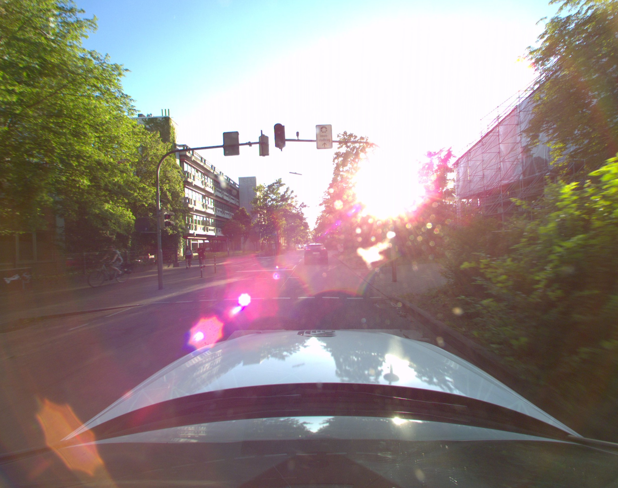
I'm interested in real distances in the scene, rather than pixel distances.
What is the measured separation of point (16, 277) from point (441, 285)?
552 inches

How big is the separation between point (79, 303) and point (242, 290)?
4.56 metres

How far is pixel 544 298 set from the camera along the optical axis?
2556 mm

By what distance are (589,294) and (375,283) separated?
6.71 m

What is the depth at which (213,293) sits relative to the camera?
7.84 meters

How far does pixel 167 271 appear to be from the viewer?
15.2 meters

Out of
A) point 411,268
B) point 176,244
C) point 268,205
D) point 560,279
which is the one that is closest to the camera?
point 560,279

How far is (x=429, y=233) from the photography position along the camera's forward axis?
15.4m

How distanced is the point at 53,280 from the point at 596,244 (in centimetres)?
1594

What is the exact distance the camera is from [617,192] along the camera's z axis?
6.82ft

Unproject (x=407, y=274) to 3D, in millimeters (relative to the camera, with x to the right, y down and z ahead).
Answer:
(4101, 1376, 10095)

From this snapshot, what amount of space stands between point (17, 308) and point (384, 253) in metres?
19.8

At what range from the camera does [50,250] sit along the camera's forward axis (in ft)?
45.0

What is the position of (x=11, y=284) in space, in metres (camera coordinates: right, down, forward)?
(-10.74, 1.47, 8.23)

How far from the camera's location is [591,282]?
2.12m

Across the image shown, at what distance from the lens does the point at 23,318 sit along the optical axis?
5.49 meters

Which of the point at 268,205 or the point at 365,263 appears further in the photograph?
the point at 268,205

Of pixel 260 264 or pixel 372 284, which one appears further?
pixel 260 264

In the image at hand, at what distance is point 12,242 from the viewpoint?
44.8ft

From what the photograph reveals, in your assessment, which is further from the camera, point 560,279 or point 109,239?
point 109,239

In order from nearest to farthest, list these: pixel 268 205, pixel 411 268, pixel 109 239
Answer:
1. pixel 411 268
2. pixel 109 239
3. pixel 268 205

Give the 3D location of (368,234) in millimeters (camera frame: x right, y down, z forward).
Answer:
(4302, -617, 17980)

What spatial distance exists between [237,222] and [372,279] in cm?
3195
